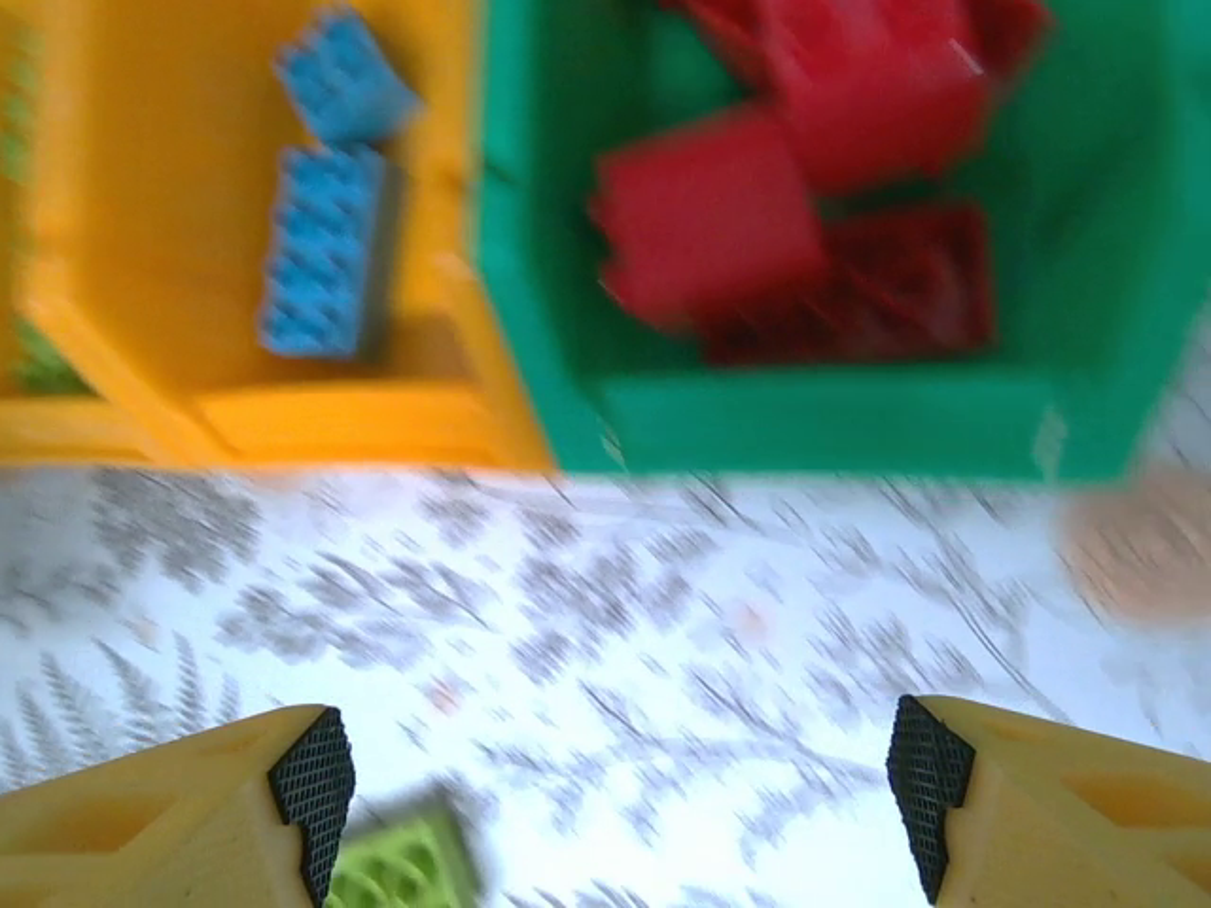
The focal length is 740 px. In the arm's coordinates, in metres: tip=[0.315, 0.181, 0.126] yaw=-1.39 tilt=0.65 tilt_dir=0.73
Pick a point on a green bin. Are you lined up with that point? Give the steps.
Green bin: pixel (852, 426)
Spot straight below the gripper: (767, 625)
Offset right in the image: about 0.026 m
Offset up in the image: about 0.046 m
Image right, in the arm's axes = (cos(yaw), sin(yaw)) = (cos(-1.39), sin(-1.39)) = (0.180, -0.984)
Image up, in the arm's axes = (-sin(yaw), cos(yaw)) = (0.984, 0.180)
Move = offset right * image right + offset up * image up = 0.026 * (0.180, -0.984) + 0.046 * (0.984, 0.180) = (0.050, -0.017) m
Goal = tip + move = (0.315, 0.181) + (0.050, -0.017) = (0.365, 0.164) m
Distance to move = sqrt(0.050^2 + (-0.017)^2) = 0.053 m
Lined up (within 0.02 m)? 0.053 >= 0.02, so no
